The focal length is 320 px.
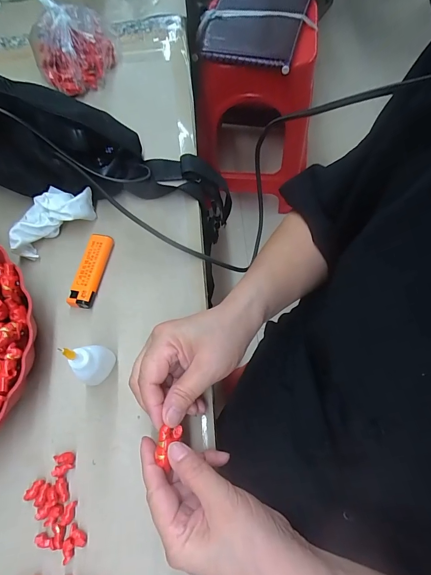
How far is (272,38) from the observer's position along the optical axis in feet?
2.760

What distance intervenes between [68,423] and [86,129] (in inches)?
11.29

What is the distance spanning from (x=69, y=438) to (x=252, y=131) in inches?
56.09

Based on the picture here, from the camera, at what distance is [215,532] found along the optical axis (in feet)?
0.621

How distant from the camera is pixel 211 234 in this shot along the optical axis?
0.454m

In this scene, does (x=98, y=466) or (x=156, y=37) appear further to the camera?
(x=156, y=37)

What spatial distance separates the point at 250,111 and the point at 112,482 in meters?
1.392

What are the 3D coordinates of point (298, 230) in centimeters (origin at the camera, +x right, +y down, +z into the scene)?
(8.3, -5.5, 34.1)

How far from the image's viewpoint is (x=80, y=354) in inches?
9.31

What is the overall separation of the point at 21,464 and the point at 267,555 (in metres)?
0.213

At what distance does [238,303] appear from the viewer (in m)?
0.277

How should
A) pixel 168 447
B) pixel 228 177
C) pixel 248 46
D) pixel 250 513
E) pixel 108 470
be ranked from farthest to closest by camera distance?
pixel 228 177 > pixel 248 46 > pixel 108 470 > pixel 168 447 > pixel 250 513

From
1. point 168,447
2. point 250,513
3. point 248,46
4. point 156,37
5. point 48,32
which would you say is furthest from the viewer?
point 248,46

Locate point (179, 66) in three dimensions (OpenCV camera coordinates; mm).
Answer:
(-53, -309, 486)

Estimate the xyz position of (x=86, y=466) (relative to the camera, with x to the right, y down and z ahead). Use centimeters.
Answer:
(-11.1, 15.5, 25.9)

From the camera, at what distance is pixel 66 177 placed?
339 mm

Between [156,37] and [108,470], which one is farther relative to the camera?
[156,37]

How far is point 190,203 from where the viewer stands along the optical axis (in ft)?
1.208

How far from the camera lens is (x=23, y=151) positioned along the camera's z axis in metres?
0.324

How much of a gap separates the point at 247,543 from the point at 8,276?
0.904ft

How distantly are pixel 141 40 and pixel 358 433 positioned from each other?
0.564 meters

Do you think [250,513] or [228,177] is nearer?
[250,513]

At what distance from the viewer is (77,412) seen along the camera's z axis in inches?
10.79
